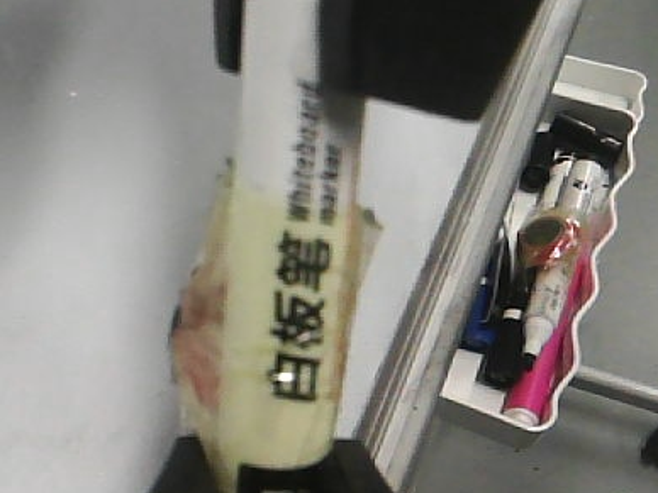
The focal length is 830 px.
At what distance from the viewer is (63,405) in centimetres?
15.4

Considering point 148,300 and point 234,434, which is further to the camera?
point 148,300

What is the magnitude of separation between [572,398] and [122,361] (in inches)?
38.35

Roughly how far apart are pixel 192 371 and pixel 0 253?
64 millimetres

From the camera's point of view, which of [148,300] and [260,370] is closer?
[260,370]

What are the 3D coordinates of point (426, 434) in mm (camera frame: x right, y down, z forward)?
(25, 49, 220)

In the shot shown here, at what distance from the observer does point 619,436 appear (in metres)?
1.03

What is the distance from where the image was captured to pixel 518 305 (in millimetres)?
402

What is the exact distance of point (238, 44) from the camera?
92mm

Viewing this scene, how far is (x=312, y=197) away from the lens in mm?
87

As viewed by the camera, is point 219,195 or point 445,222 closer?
point 219,195

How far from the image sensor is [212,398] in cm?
9.8

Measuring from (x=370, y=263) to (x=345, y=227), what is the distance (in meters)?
0.12

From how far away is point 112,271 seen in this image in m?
0.16

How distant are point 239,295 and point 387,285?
0.13 m

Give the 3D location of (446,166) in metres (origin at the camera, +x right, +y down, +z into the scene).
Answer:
(0.033, -0.022, 0.238)

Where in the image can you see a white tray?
[601, 85]

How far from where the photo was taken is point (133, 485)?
162 millimetres
